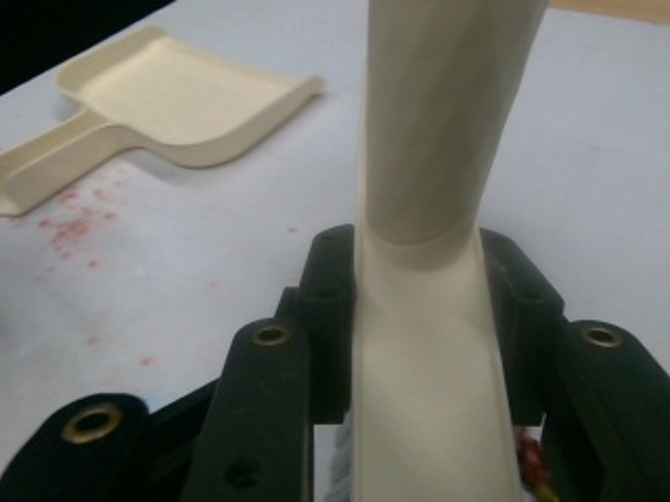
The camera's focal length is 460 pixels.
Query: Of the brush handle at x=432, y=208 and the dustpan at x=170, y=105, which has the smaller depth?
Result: The brush handle.
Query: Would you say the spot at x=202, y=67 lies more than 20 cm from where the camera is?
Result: Yes.
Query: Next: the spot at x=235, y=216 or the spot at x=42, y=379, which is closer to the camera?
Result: The spot at x=42, y=379.
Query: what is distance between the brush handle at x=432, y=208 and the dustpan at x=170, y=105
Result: 26.8 cm.
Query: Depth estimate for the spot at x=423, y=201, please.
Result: 9.0 cm.
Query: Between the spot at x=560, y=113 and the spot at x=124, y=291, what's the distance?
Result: 24.5 cm.
